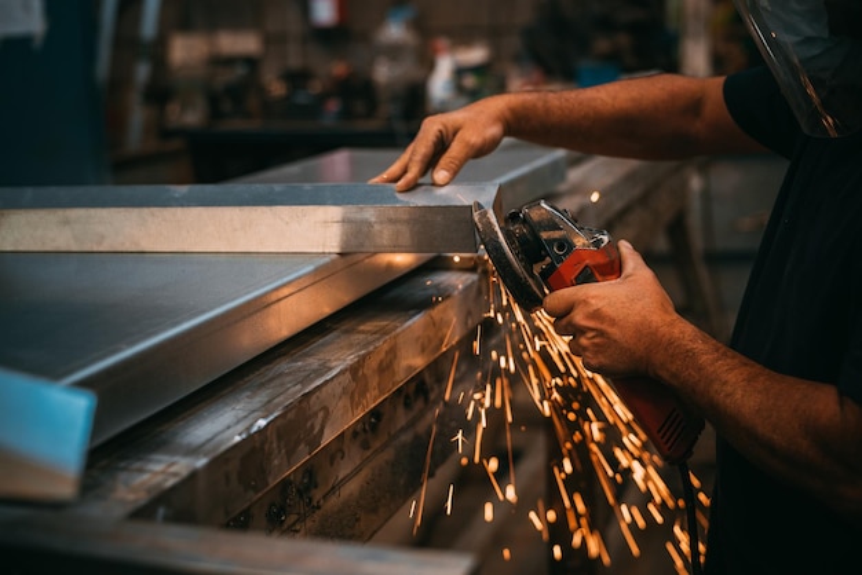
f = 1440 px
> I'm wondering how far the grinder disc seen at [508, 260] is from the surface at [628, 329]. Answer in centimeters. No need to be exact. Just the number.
13
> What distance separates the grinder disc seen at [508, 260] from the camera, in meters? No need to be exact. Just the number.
1.40
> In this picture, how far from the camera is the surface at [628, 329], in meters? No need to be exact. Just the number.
1.38
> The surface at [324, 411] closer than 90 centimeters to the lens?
no
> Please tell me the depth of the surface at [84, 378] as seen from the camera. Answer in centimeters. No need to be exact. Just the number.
114
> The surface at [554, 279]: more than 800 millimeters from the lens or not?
yes
